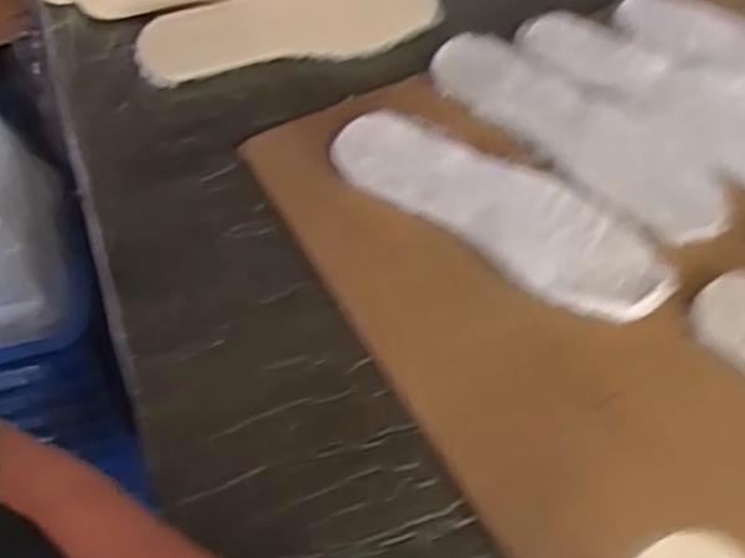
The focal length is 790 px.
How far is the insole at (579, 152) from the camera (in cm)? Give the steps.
Opposite edges: (448, 41), (726, 229)
Real span ≈ 29.0 cm
Span in pixels = √((726 − 448)² + (229 − 41)²) = 336 px
Depth = focal length × real span ÷ span in pixels = 790 × 29.0 ÷ 336 = 68.2 cm
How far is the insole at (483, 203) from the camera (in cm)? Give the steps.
Opposite edges: (352, 120), (660, 306)
Real span ≈ 29.0 cm
Span in pixels = √((660 − 352)² + (306 − 120)²) = 360 px
Depth = focal length × real span ÷ span in pixels = 790 × 29.0 ÷ 360 = 63.6 cm
